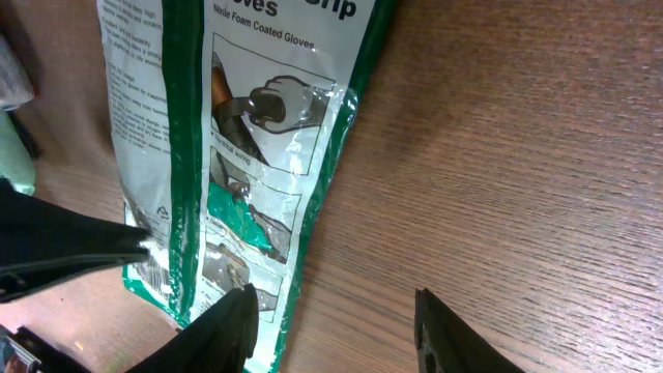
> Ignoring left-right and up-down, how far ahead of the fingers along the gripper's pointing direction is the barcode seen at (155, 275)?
4.1 inches
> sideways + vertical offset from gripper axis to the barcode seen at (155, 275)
left: 4.5 inches, down: 2.9 inches
